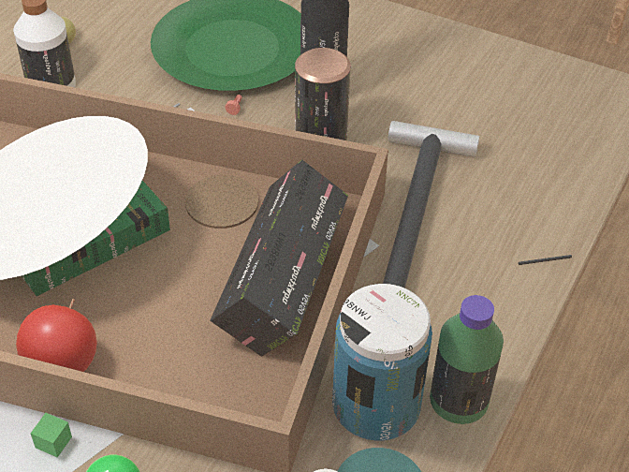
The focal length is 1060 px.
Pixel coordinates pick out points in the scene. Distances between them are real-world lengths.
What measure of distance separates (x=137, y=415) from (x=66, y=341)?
10.2cm

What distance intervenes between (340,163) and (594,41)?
1.484 m

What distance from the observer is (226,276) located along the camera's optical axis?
1.178m

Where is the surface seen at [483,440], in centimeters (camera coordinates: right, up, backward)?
(16.5, -20.0, -104.2)

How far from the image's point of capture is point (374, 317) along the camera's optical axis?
962 millimetres

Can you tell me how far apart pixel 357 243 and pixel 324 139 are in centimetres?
16.1

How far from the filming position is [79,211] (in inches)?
44.71

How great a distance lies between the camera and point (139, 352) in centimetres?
110.4

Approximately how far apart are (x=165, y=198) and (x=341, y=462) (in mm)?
410

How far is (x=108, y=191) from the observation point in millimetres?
1142

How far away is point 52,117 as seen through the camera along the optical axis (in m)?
1.321

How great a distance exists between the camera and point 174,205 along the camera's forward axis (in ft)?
4.110

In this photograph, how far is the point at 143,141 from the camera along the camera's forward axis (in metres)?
1.159

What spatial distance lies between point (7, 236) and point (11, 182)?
3.75 inches

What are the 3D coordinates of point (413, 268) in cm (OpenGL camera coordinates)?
(11.1, -3.6, -119.5)

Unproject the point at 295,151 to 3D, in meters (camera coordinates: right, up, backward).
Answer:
(-0.023, 0.100, -1.247)

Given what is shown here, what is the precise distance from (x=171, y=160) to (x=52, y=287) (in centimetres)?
23.8

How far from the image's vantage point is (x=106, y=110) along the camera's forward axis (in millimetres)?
1286
